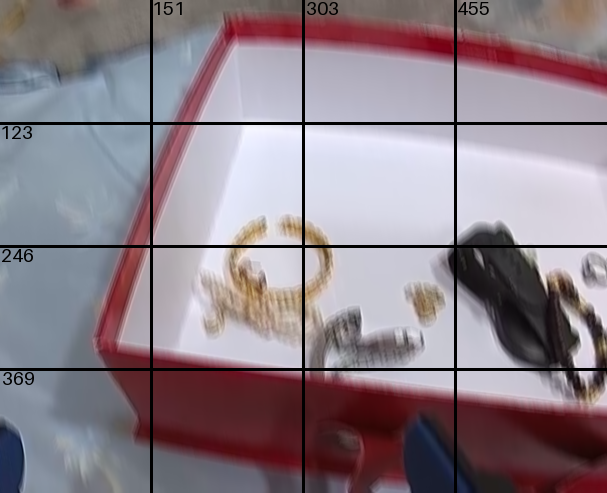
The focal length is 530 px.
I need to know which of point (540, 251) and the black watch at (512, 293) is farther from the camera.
point (540, 251)
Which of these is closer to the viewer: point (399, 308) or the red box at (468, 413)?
the red box at (468, 413)
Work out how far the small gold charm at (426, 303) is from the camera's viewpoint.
~29.5 centimetres
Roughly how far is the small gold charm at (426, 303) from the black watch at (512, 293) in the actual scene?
~5.0 centimetres
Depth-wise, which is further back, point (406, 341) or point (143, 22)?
point (143, 22)
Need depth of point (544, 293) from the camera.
~27.5 centimetres
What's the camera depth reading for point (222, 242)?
~31.9 centimetres
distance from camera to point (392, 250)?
~31.9 centimetres
